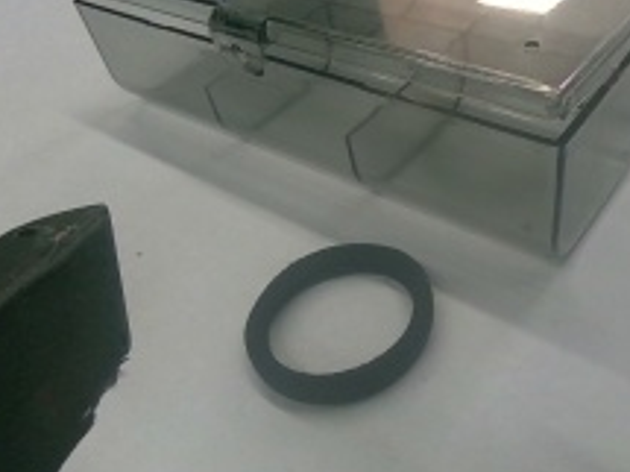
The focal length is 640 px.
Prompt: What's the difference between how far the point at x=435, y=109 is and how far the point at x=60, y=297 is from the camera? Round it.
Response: 8 cm

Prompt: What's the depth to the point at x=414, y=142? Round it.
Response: 16 cm

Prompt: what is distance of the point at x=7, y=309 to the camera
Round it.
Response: 7 cm

